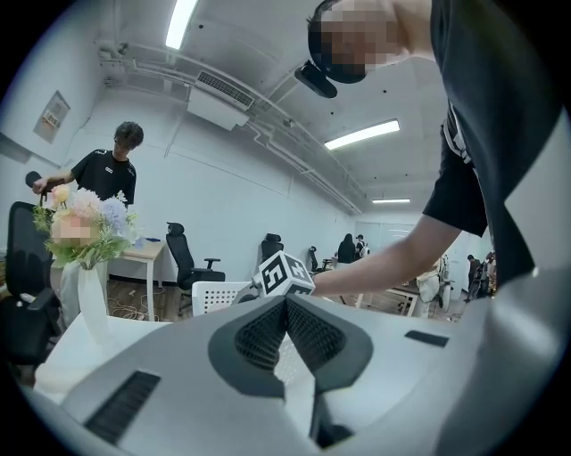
point [372, 158] range from camera: 10.6 ft.
distance between point [273, 221] and point [291, 160]: 4.7 ft.
farther from viewpoint point [311, 197] vs point [273, 221]: Point [311, 197].
farther from viewpoint point [331, 159] vs point [226, 215]: Point [331, 159].
